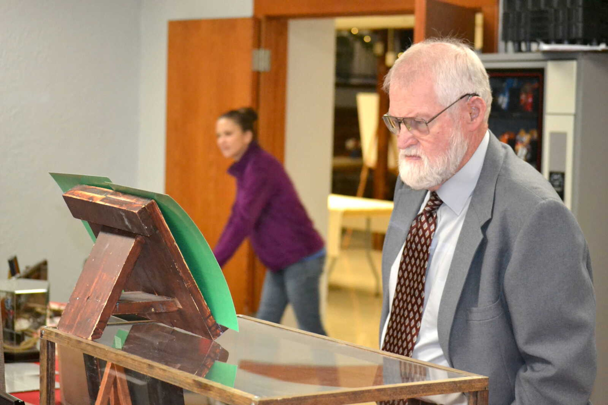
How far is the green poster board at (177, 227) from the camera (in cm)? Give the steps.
Endpoints: (50, 172), (237, 330)
Physical size: about 38.5 cm
Apparent size = sqrt((237 - 50)^2 + (330 - 172)^2) = 245 px
Focal length: about 2080 px
Depth = focal length * physical size / apparent size = 2080 * 38.5 / 245 = 326.9 cm
